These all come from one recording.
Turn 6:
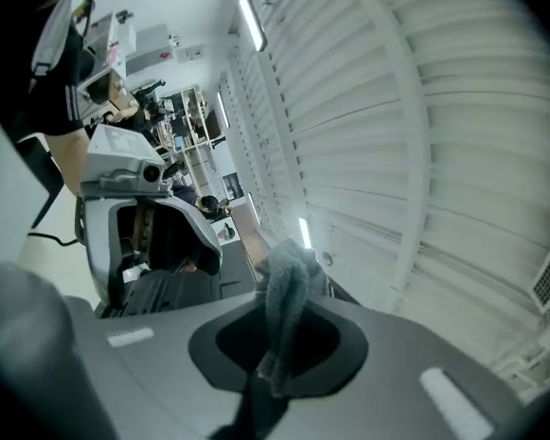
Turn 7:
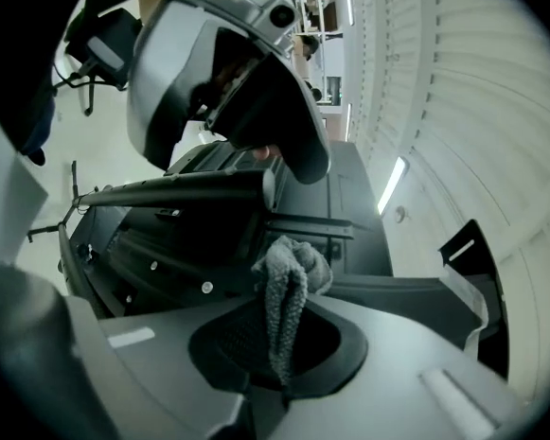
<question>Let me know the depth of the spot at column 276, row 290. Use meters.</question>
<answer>0.07</answer>
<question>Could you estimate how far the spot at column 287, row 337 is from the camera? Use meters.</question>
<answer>0.07</answer>
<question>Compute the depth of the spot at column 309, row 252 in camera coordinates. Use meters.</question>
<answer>0.11</answer>
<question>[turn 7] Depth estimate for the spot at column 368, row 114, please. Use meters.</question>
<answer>2.42</answer>
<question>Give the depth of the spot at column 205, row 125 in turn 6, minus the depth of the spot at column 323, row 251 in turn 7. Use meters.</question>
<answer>3.85</answer>
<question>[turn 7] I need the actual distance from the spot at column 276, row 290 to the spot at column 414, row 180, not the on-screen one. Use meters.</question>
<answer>2.35</answer>
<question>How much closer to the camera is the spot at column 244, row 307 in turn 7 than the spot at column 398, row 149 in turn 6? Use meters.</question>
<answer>0.72</answer>
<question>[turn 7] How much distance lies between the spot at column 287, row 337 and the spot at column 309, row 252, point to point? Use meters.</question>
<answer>0.06</answer>
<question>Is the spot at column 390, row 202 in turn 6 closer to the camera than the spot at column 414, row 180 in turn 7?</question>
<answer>yes</answer>
